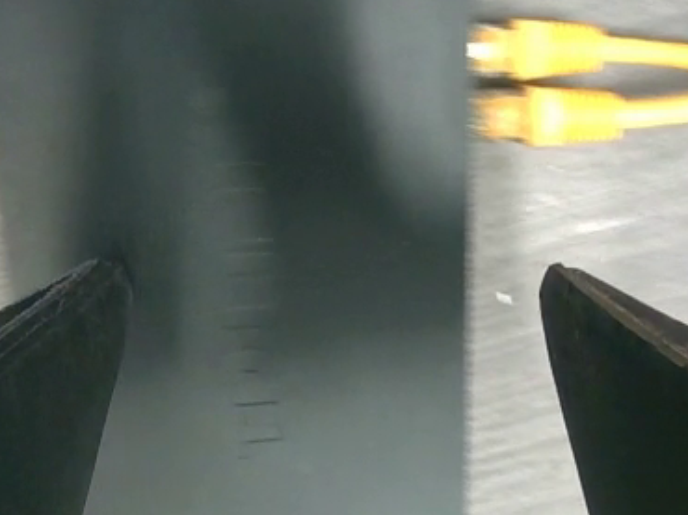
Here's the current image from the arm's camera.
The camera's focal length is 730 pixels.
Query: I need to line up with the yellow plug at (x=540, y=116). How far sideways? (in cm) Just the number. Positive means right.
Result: +4.6
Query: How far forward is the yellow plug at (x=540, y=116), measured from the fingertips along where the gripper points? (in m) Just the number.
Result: 0.037
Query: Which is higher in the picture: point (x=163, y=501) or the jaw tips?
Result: the jaw tips
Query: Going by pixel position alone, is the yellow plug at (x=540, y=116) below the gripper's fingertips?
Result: no
